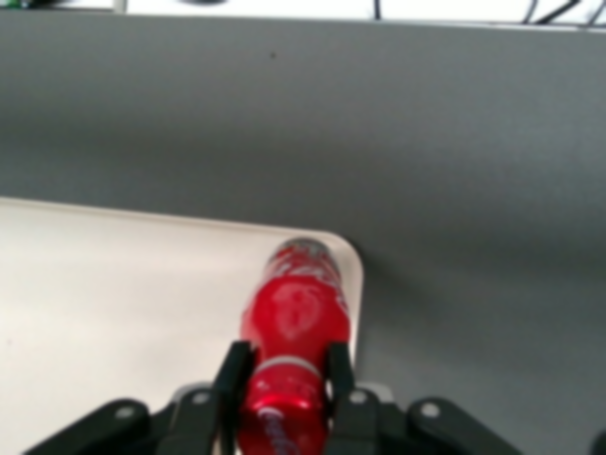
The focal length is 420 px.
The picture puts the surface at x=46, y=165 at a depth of 14 inches.
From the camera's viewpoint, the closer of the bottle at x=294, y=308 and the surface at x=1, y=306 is the bottle at x=294, y=308.
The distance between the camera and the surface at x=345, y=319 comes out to 7 inches.
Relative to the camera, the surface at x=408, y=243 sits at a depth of 13 inches.
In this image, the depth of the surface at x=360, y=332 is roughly 13 inches.
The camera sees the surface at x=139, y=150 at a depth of 14 inches.
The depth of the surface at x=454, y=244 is 13 inches.
